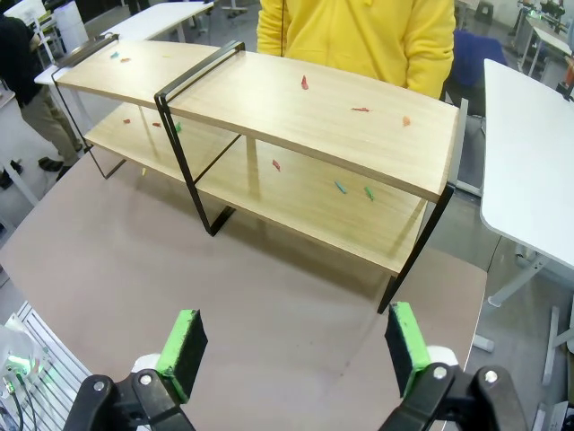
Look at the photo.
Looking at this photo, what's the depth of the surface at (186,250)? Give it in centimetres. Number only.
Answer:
68.9
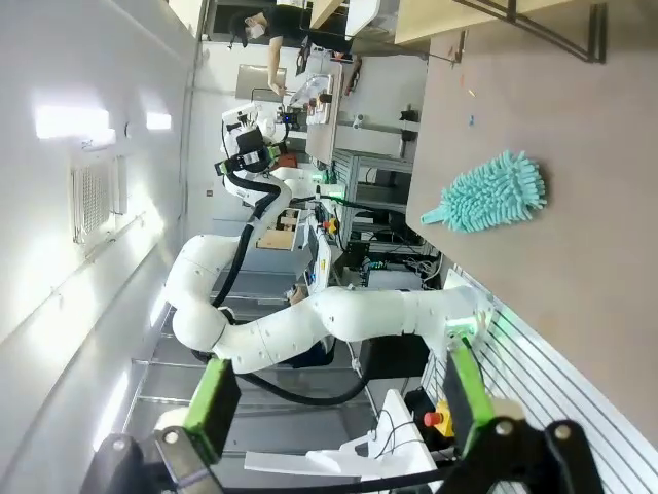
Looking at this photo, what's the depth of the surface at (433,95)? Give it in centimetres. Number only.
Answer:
85.8
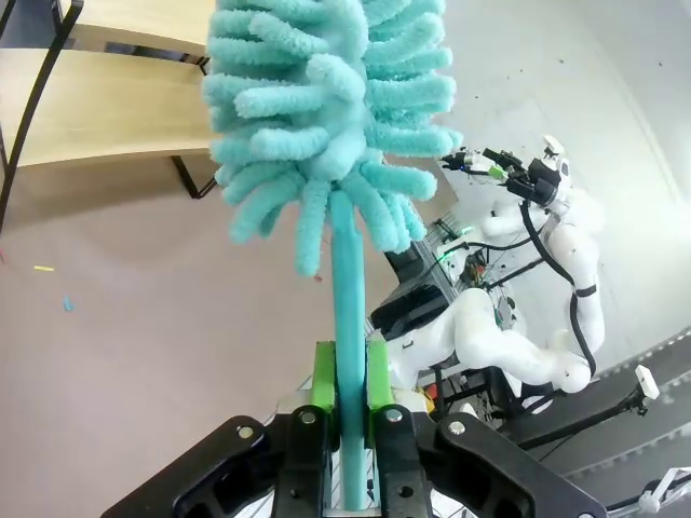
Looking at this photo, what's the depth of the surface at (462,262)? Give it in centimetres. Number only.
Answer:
209.7
